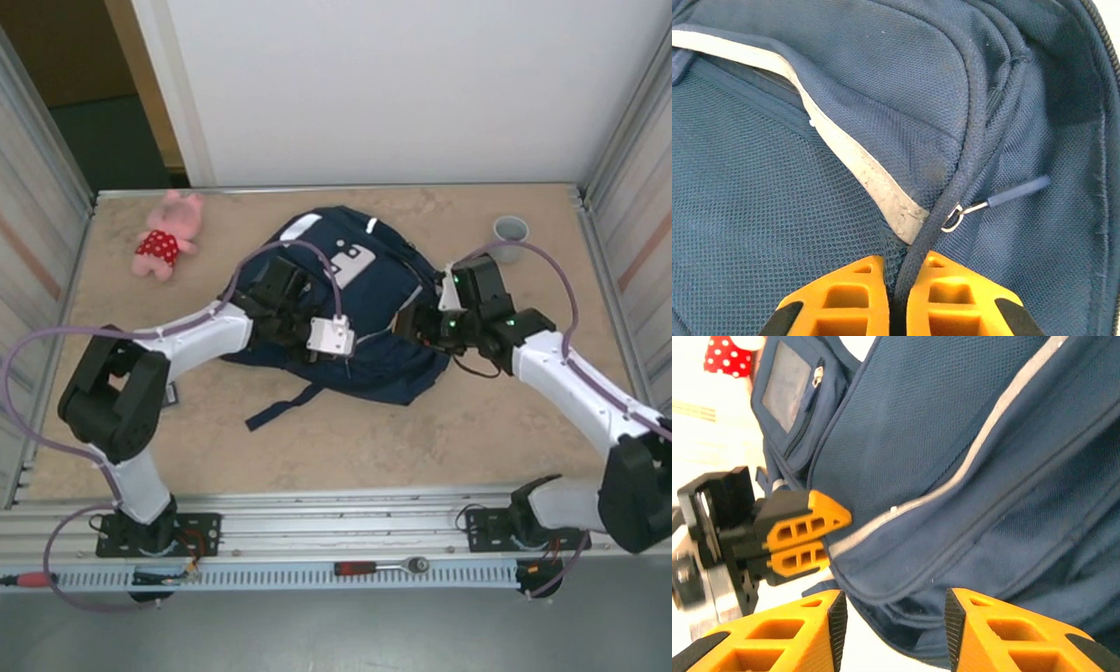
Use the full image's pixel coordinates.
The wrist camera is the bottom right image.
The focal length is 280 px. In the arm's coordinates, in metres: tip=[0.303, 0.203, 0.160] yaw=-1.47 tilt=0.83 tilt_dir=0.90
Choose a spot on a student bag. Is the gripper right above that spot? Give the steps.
Student bag: pixel (953, 440)
Where the gripper would land: (977, 573)
Error right in the picture ≈ -0.011 m
Error up in the picture ≈ 0.073 m
Picture right, in the arm's axes = (cos(yaw), sin(yaw)) = (cos(-1.47), sin(-1.47)) = (0.101, -0.995)
Picture up, in the arm's axes = (-sin(yaw), cos(yaw)) = (0.995, 0.101)
Move = error right × picture right + error up × picture up = -0.011 × (0.101, -0.995) + 0.073 × (0.995, 0.101) = (0.072, 0.018) m
Target = tip + move = (0.303, 0.203) + (0.072, 0.018) = (0.375, 0.221) m
Distance to move = √(0.072² + 0.018²) = 0.074 m
Lined up (within 0.02 m)? 0.074 ≥ 0.02, so no
